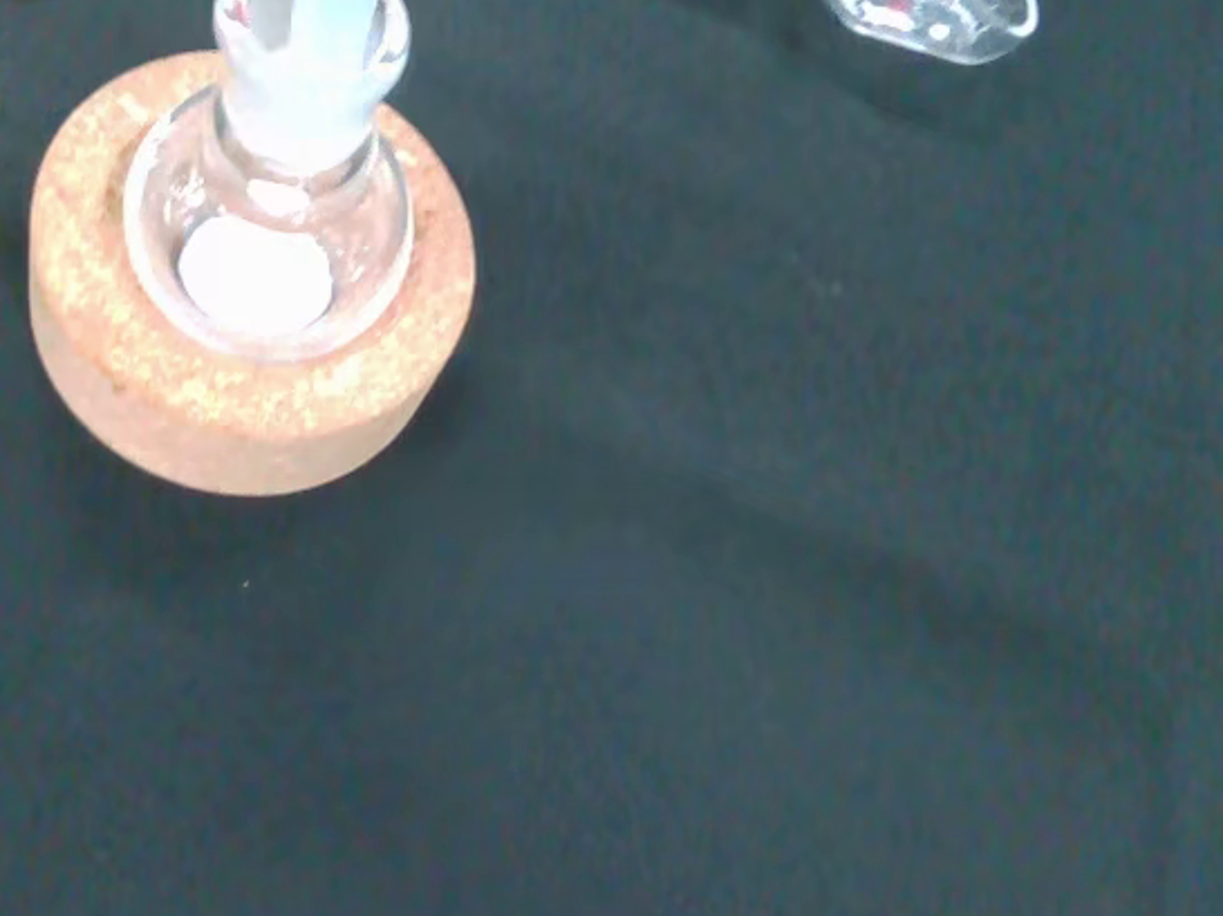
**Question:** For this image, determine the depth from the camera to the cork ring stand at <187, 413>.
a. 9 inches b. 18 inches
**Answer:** a

